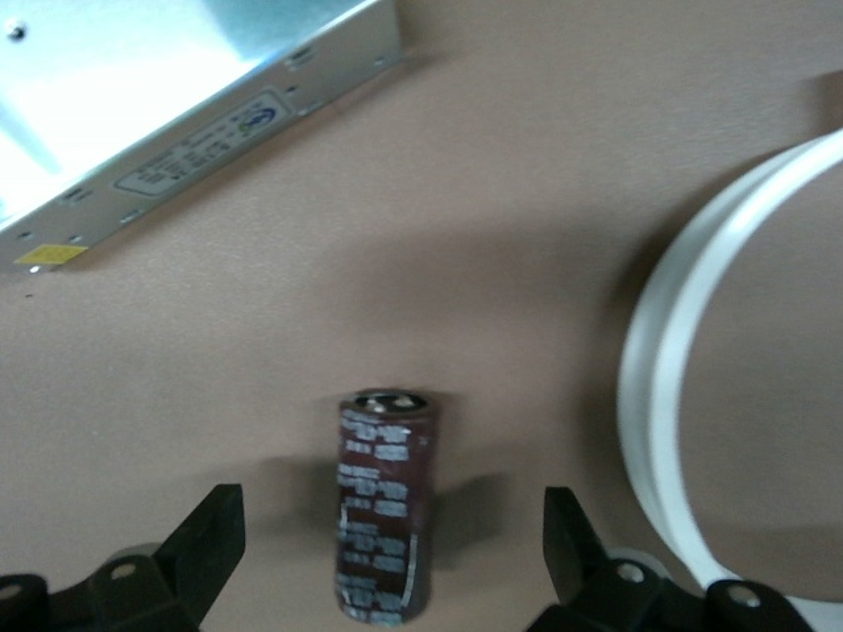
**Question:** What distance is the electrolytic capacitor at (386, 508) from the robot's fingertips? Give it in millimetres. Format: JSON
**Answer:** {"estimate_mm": 27}

